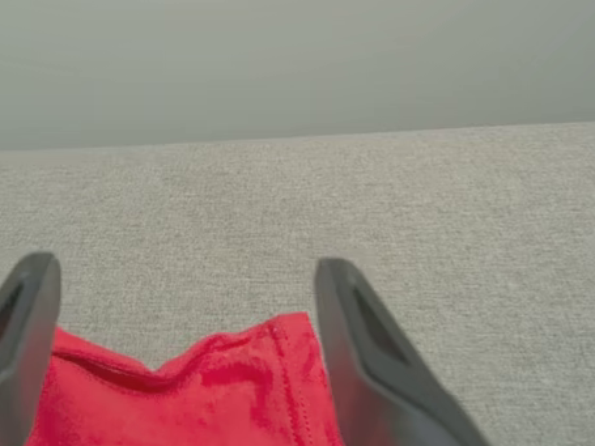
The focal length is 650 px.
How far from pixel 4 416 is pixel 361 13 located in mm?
544

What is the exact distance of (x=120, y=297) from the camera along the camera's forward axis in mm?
289

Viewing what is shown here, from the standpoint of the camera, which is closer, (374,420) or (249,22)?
(374,420)

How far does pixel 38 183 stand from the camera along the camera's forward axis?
38.5 cm

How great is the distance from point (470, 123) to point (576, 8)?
12.4cm

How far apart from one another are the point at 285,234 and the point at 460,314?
9.1cm

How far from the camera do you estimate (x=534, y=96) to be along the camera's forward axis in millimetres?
617

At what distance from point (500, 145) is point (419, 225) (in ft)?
0.381

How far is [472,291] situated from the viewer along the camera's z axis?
30.0cm

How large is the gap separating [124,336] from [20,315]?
19.1 cm

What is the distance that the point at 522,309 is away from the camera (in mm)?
292

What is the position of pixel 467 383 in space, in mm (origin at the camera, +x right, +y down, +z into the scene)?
(62, 60, 259)

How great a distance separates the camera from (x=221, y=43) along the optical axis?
0.591m

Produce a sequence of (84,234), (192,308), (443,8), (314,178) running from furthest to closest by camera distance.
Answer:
(443,8), (314,178), (84,234), (192,308)

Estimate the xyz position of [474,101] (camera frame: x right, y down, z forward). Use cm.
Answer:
(15.5, -11.0, 62.2)

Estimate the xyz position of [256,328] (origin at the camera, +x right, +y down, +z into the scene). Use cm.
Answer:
(-1.7, 4.3, 26.4)

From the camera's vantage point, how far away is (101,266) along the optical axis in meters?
0.307

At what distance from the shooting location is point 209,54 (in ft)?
1.964

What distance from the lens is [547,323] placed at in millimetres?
286

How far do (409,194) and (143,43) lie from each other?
34.1 cm

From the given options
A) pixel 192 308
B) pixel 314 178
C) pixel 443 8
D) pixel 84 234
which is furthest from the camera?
pixel 443 8

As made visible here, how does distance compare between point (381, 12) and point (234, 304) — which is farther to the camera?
point (381, 12)

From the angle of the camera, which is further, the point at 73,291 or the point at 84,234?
the point at 84,234
